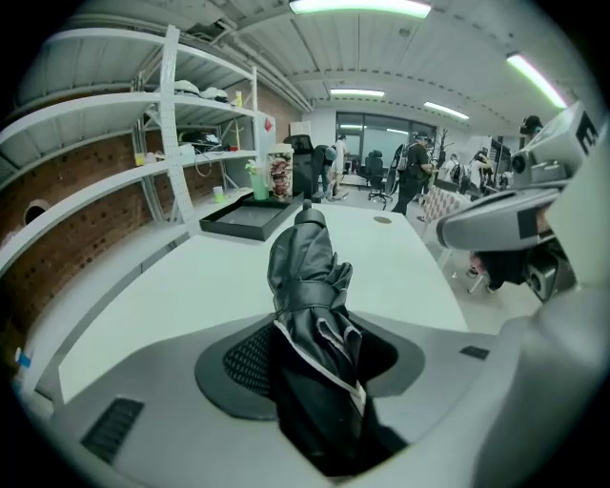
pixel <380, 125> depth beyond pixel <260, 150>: 206.4 centimeters.
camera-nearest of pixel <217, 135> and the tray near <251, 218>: The tray near <251, 218>.
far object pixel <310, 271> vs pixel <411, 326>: Pixel <411, 326>.
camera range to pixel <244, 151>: 119.4 centimeters.
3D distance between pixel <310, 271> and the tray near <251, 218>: 37.9 centimeters.
